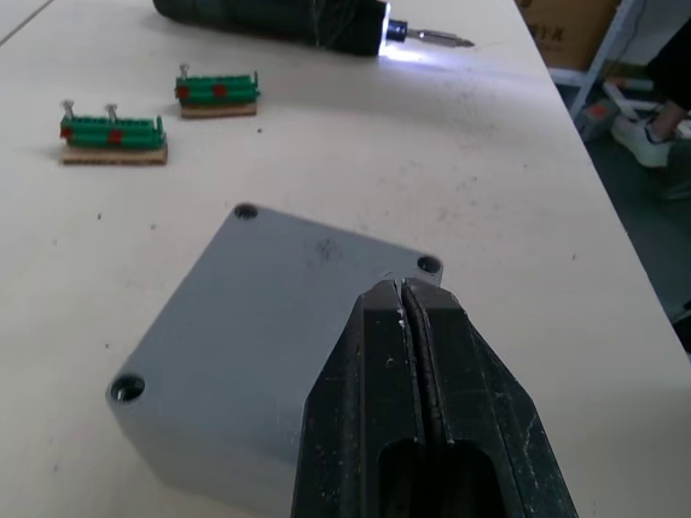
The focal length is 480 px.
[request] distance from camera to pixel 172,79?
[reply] Somewhere near 0.297 metres.
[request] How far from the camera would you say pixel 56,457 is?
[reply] It's about 0.148 metres away.
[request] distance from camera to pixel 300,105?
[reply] 0.297 metres.
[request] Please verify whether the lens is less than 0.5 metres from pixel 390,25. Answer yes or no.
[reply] Yes
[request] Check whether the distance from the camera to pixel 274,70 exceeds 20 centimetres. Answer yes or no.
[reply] Yes
